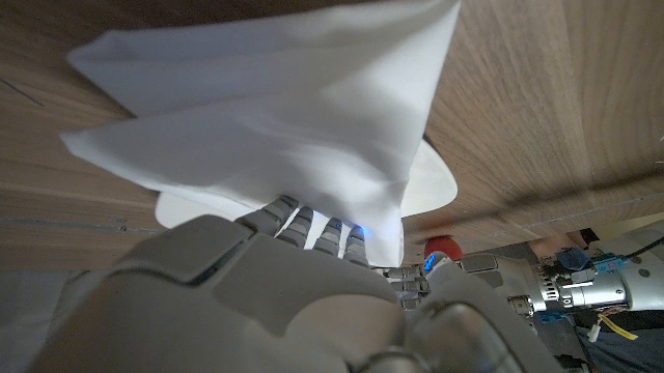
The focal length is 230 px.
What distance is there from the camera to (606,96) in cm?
14.1

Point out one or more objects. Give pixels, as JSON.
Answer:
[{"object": "cloth", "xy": [280, 114]}]

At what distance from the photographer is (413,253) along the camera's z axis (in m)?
0.46
